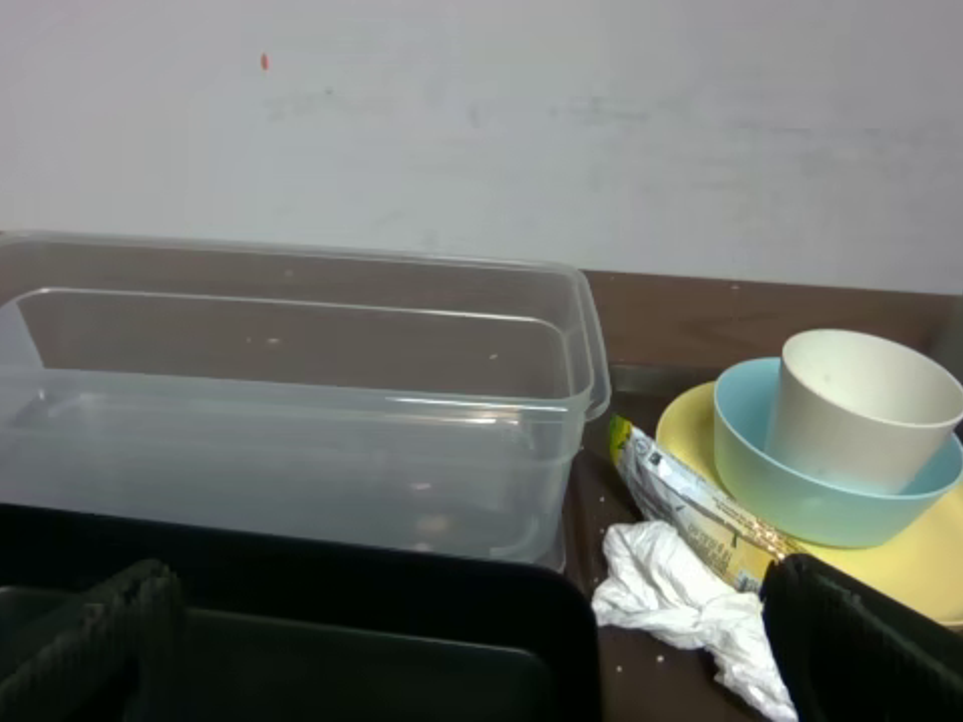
How long is a straight line from the fingertips to the yellow plate located at (x=957, y=568)? Give it in metres.

0.319

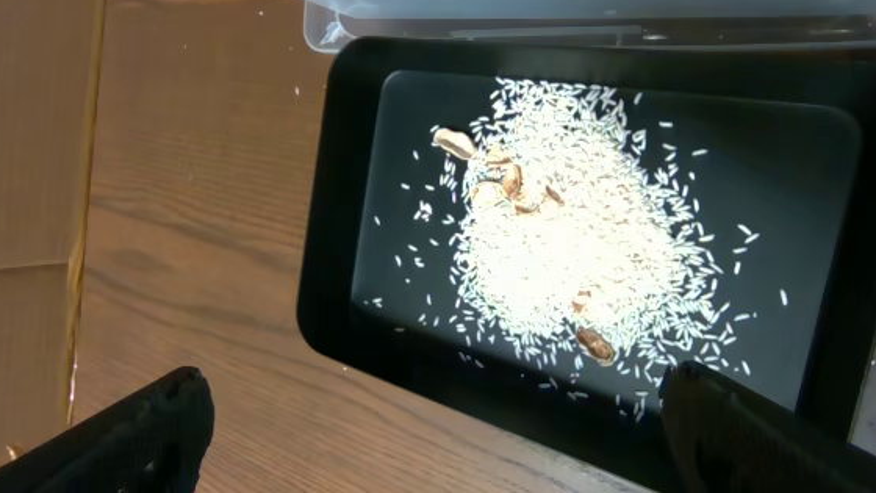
How long is a straight line from the fingertips to the black tray located at (x=815, y=124)? Give it in metres.

0.221

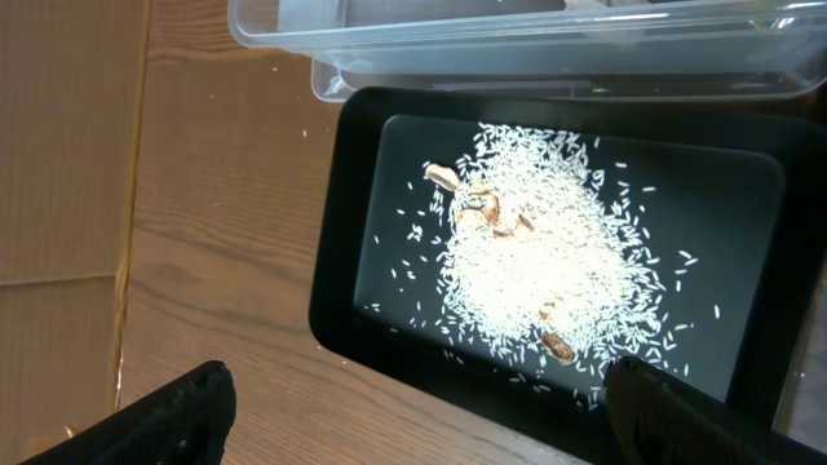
How long is a straight line from the fingertips to the black tray located at (x=737, y=206)? Give it in metres.

0.216

